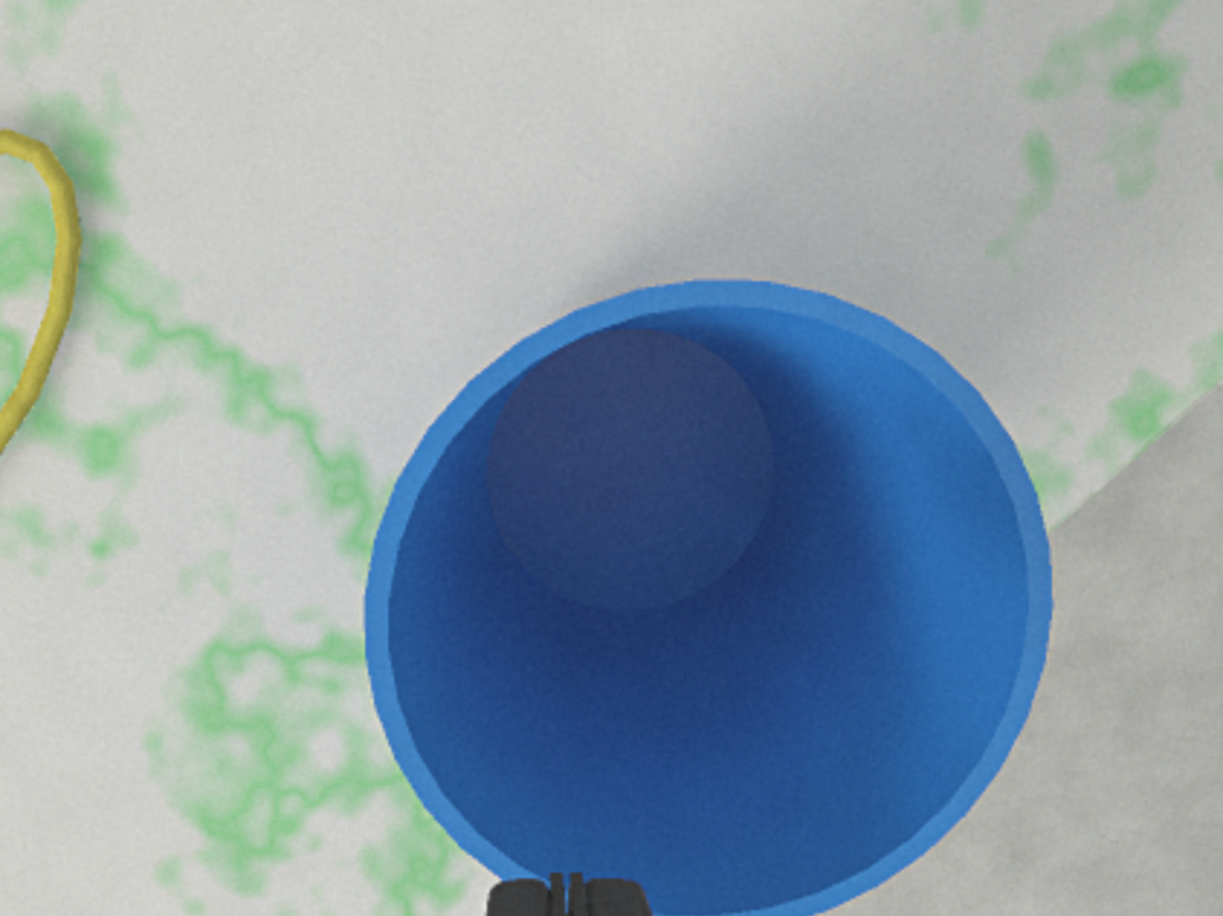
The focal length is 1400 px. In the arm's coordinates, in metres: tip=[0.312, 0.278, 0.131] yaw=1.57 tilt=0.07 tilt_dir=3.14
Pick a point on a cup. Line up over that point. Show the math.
Cup: pixel (708, 604)
Spot straight below the gripper: (541, 706)
Error right in the image: about 0.033 m
Error up in the image: about 0.004 m
Image right, in the arm's axes = (cos(yaw), sin(yaw)) = (cos(1.57), sin(1.57)) = (0.001, 1.000)
Image up, in the arm's axes = (-sin(yaw), cos(yaw)) = (-1.000, 0.001)
Move = error right * image right + error up * image up = 0.033 * (0.001, 1.000) + 0.004 * (-1.000, 0.001) = (-0.004, 0.033) m
New position = tip + move = (0.312, 0.278) + (-0.004, 0.033) = (0.308, 0.311) m
Length of the move = sqrt((-0.004)^2 + 0.033^2) = 0.033 m
Already lined up (within 0.02 m)? 0.033 >= 0.02, so no
